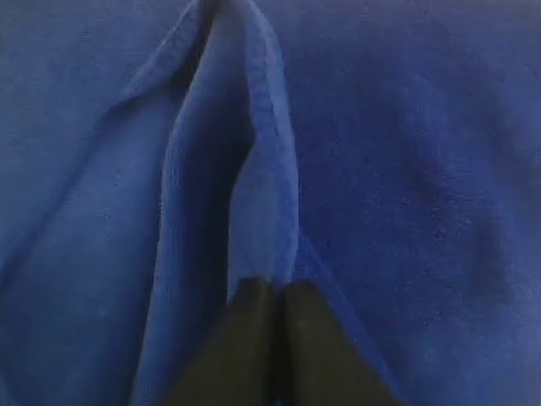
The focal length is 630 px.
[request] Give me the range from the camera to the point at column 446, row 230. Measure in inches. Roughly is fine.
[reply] 8 inches
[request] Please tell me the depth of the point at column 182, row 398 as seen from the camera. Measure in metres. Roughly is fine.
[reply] 0.08 metres
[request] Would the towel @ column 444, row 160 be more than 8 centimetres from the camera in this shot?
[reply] yes
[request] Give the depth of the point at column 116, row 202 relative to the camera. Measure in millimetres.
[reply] 235 millimetres
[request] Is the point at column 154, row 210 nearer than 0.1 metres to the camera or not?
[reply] no
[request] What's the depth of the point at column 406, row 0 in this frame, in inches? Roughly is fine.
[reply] 9 inches
